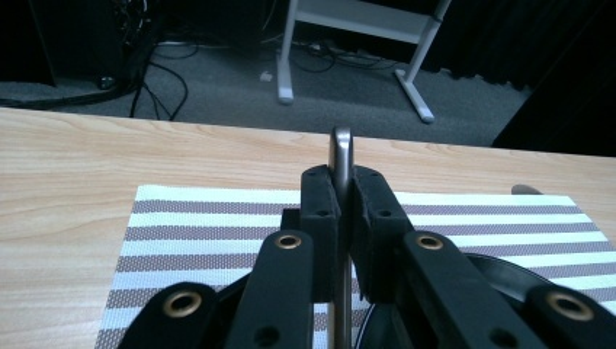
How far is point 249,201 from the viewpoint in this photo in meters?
0.255

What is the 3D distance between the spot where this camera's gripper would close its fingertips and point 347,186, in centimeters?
1.5

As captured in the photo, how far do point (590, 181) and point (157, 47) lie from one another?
168.3cm

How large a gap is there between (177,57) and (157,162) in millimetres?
1448

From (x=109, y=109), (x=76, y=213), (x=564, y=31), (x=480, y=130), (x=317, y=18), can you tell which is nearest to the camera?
(x=76, y=213)

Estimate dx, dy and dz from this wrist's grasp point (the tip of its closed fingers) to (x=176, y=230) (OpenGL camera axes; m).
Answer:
(-0.104, -0.033, -0.111)

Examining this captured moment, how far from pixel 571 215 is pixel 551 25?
2.205 metres

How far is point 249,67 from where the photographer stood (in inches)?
61.98

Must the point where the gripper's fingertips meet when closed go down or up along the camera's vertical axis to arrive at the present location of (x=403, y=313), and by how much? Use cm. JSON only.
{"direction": "down", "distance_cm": 2.4}

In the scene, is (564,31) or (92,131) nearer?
(92,131)

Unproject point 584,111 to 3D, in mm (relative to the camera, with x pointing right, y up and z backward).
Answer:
(978, 226, -1104)

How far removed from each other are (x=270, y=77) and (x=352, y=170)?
1.545 m

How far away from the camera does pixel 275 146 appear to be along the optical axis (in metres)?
0.308

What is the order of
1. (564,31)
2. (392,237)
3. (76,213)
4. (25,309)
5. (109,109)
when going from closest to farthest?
1. (392,237)
2. (25,309)
3. (76,213)
4. (109,109)
5. (564,31)

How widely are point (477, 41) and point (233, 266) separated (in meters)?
2.202

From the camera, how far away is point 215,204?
0.806 feet

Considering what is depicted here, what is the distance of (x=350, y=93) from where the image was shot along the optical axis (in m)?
1.629

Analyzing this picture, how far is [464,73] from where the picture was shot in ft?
6.803

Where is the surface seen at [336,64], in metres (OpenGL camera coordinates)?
(0.163, 0.636, -1.811)

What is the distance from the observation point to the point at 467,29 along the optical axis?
188.9 cm

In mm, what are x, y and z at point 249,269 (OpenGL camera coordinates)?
(-41, -65, -216)

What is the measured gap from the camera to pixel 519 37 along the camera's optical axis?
1.943 meters

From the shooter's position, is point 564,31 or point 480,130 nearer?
point 480,130

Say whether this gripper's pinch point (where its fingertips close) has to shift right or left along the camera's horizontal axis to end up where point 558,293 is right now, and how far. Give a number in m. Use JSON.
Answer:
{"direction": "right", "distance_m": 0.035}

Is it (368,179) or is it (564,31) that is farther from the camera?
(564,31)

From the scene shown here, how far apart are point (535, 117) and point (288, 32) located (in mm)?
1117

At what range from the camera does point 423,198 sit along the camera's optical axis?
303 millimetres
